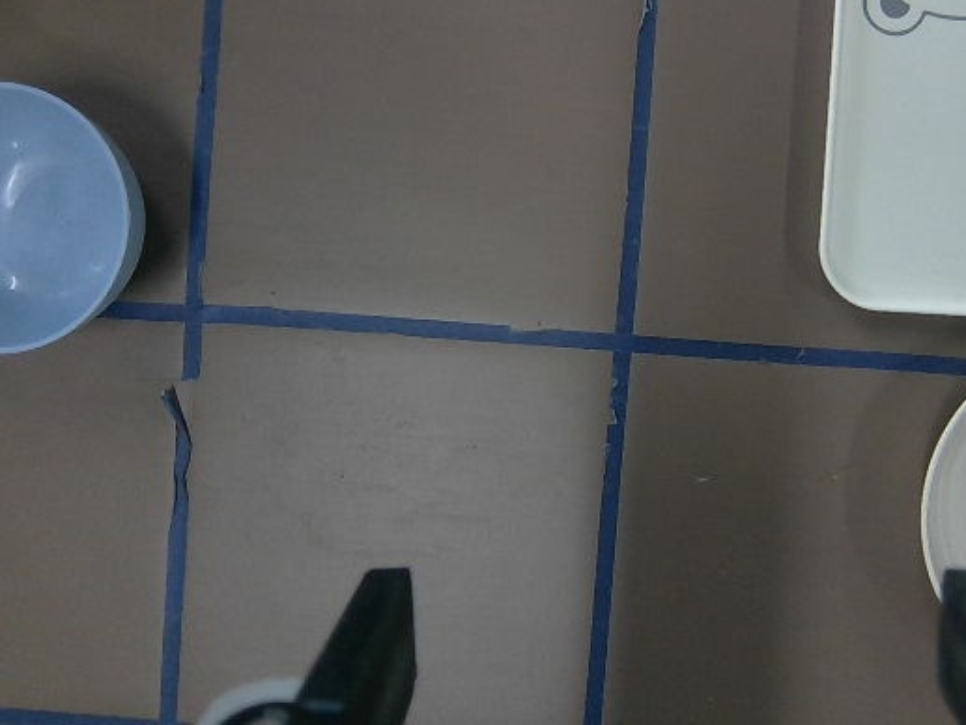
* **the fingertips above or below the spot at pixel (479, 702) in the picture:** above
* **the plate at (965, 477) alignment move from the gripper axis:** right 19.1 cm / down 8.8 cm
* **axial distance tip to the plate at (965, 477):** 31.8 cm
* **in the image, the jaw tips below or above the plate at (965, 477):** below
